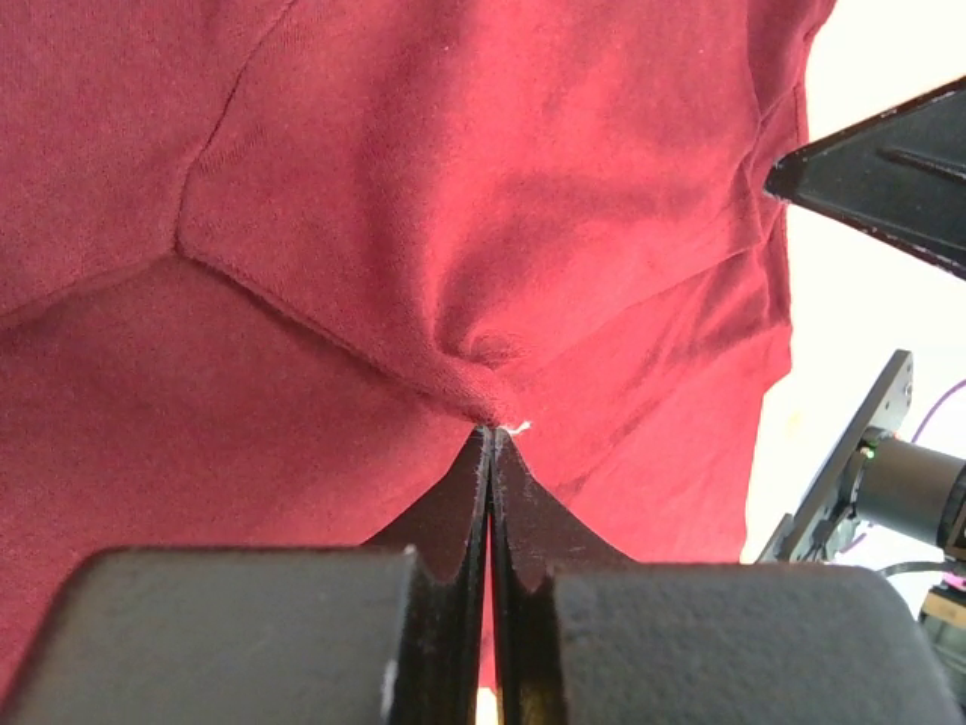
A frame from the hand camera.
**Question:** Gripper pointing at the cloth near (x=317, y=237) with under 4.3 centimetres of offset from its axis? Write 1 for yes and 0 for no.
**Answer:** 0

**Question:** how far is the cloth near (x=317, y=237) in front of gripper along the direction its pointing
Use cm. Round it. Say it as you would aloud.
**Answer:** Two centimetres.

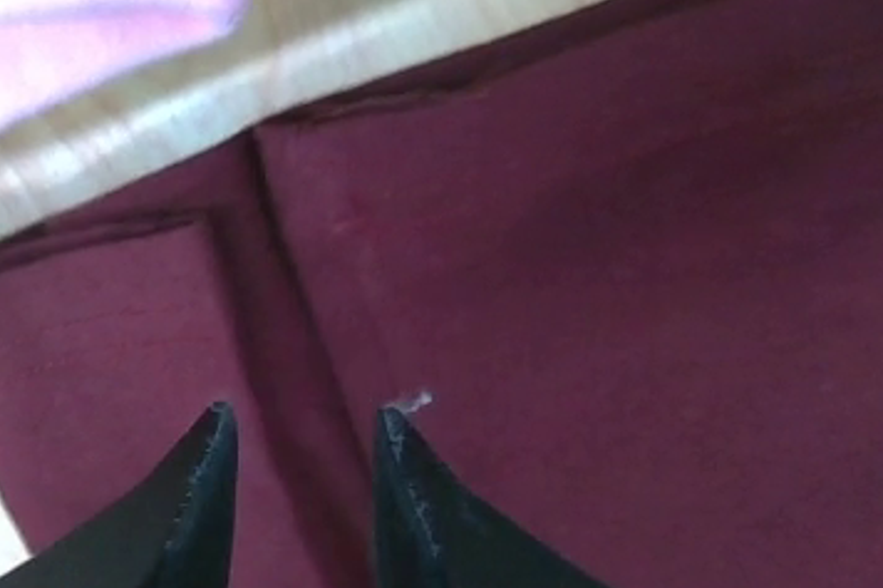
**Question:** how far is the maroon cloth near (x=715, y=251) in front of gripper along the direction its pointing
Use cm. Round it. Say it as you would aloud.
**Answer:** Four centimetres.

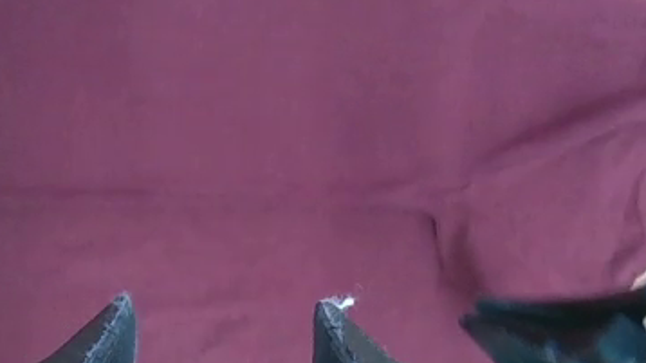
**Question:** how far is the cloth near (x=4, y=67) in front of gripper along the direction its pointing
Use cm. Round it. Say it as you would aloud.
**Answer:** Fifteen centimetres.

